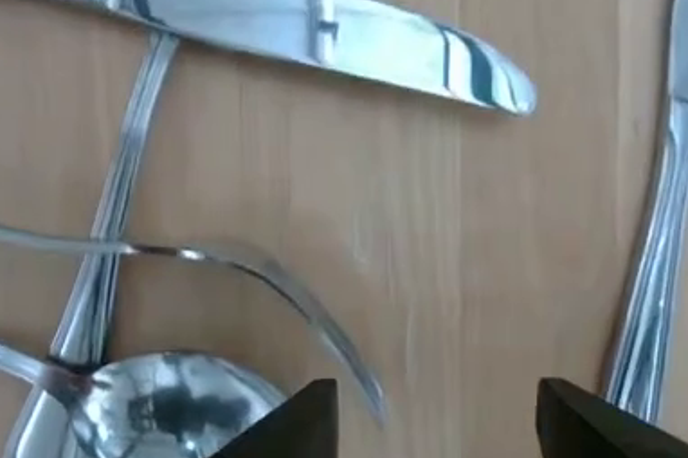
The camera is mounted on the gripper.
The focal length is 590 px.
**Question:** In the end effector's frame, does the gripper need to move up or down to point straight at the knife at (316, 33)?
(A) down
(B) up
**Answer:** B

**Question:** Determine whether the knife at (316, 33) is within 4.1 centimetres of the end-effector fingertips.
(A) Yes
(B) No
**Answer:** B

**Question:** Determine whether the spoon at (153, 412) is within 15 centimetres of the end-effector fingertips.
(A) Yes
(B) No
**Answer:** A

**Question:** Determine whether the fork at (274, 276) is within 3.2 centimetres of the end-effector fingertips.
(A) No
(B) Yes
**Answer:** A

